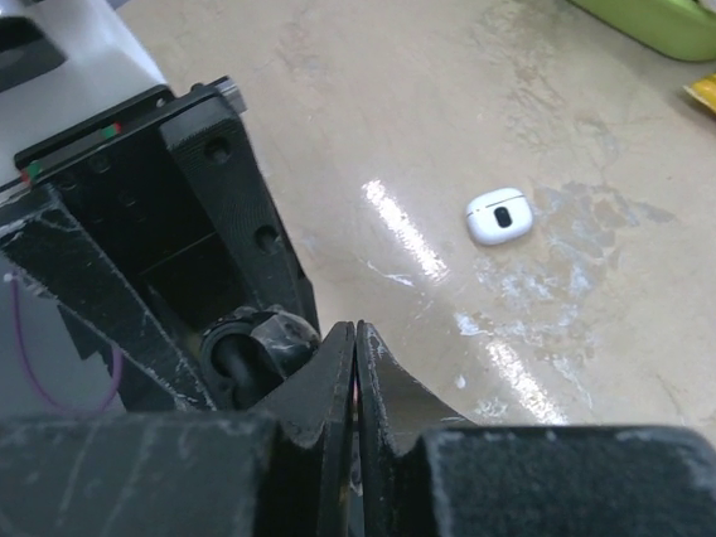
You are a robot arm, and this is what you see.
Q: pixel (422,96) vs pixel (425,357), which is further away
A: pixel (422,96)
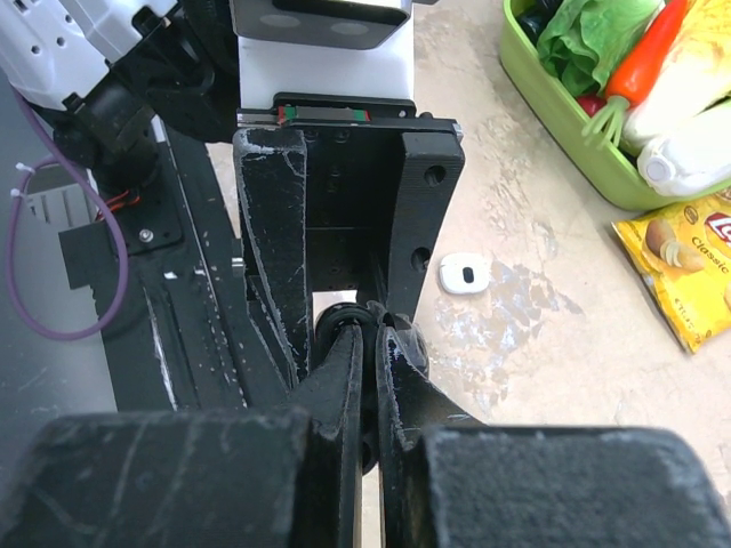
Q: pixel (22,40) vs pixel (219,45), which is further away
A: pixel (22,40)
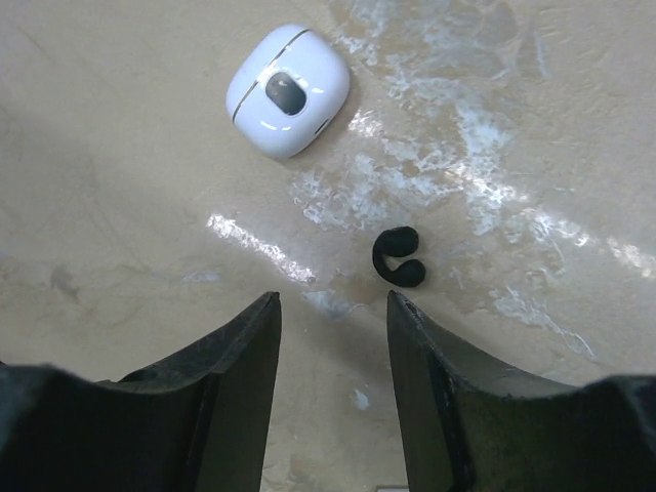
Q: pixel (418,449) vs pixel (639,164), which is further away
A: pixel (639,164)
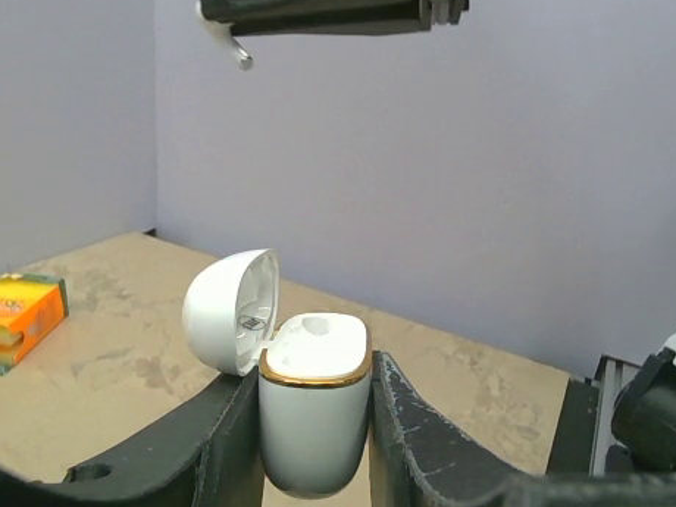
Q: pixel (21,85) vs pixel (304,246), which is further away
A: pixel (304,246)
